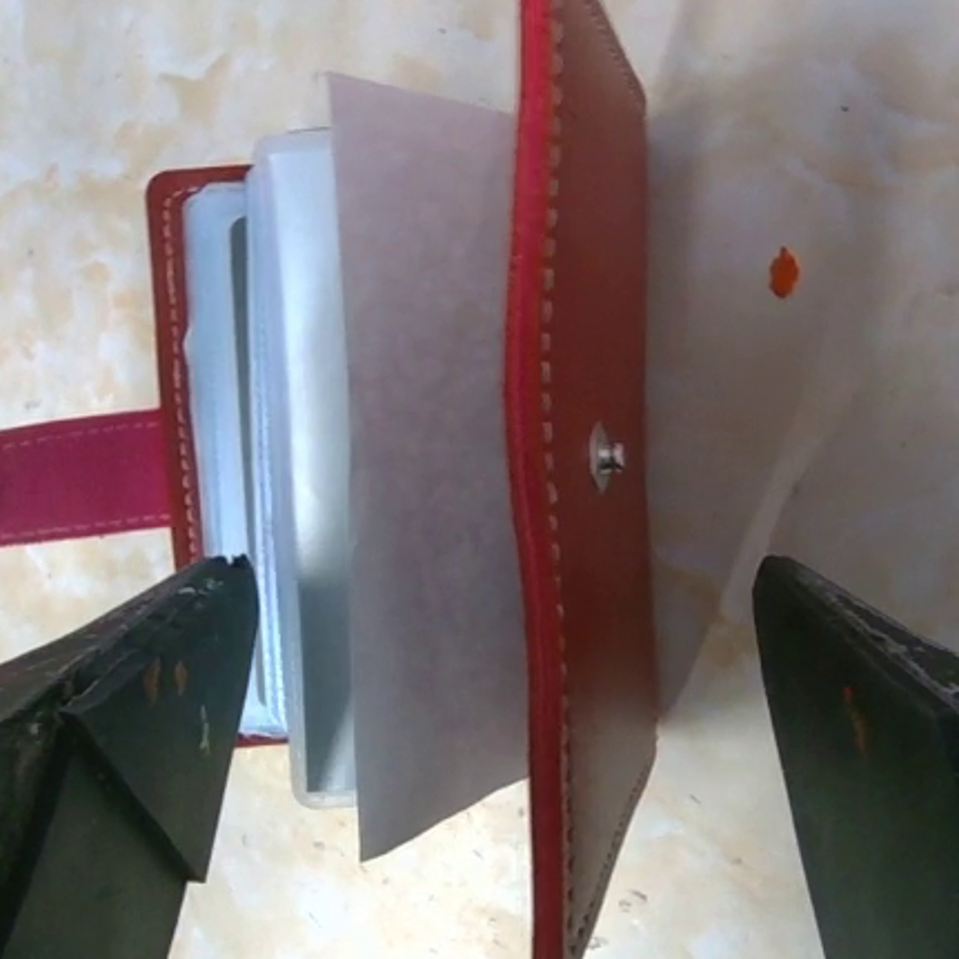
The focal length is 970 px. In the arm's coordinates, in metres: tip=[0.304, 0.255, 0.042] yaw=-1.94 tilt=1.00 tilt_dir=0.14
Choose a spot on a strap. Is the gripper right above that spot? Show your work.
Strap: at (54, 481)
Spot straight below the gripper: (597, 554)
Error right in the picture ≈ -0.064 m
Error up in the picture ≈ 0.014 m
Picture right, in the arm's axes = (cos(yaw), sin(yaw)) = (cos(-1.94), sin(-1.94)) = (-0.361, -0.933)
Picture up, in the arm's axes = (-sin(yaw), cos(yaw)) = (0.933, -0.361)
Move = error right × picture right + error up × picture up = -0.064 × (-0.361, -0.933) + 0.014 × (0.933, -0.361) = (0.036, 0.055) m
Goal = tip + move = (0.304, 0.255) + (0.036, 0.055) = (0.340, 0.310) m
Length of the move = √(0.036² + 0.055²) = 0.066 m
Lined up (within 0.02 m)? 0.066 ≥ 0.02, so no
